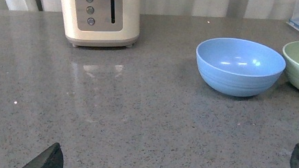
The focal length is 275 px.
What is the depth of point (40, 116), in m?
0.366
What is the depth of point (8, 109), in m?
0.375
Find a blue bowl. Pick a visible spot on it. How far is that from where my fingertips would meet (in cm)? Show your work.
Where the fingertips would meet: pixel (172, 153), depth: about 10.2 cm
Blue bowl: pixel (238, 66), depth: about 47.6 cm
Ahead = object depth - fingertip depth = 47.6 - 10.2 = 37.4 cm
Right of the fingertips: about 14.8 cm
Down from the fingertips: about -7.3 cm
Straight-line distance = sqrt(ahead^2 + right^2 + down^2) = sqrt(37.4^2 + 14.8^2 + (-7.3)^2) = 40.9 cm
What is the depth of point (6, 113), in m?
0.367
